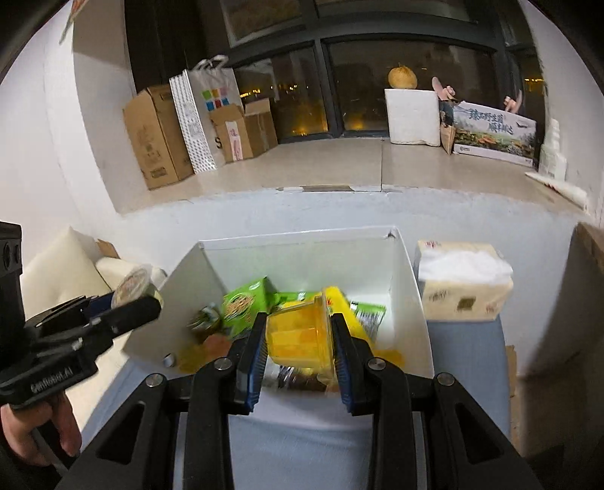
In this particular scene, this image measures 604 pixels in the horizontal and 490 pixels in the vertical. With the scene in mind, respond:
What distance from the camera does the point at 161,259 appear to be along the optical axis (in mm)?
739

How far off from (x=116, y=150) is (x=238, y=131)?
1.667 feet

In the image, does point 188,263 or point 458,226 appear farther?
point 458,226

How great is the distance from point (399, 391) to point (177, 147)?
0.889 meters

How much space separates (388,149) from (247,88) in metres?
0.676

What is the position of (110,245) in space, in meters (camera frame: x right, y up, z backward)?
(-0.944, 0.077, -0.884)

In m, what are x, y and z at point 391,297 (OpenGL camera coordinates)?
(0.132, -0.052, -0.307)

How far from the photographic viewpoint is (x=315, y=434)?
196 millimetres

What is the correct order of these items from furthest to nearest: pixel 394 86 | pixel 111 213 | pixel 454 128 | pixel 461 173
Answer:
pixel 111 213 > pixel 394 86 > pixel 454 128 > pixel 461 173

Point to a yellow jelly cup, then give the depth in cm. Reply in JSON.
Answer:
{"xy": [300, 336], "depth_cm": 10.8}

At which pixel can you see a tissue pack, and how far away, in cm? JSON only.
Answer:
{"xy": [464, 283], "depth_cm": 22.0}

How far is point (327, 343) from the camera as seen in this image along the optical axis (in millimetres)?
99

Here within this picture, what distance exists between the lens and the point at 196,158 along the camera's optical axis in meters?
0.728

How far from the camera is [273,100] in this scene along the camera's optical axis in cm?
79.4

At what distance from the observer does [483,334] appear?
0.232 metres

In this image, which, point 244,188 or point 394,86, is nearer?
point 244,188

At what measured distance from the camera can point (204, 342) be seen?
292mm

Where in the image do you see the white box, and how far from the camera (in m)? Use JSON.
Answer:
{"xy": [302, 245], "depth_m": 0.303}

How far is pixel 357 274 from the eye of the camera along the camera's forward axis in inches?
12.41

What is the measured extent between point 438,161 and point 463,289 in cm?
36.4
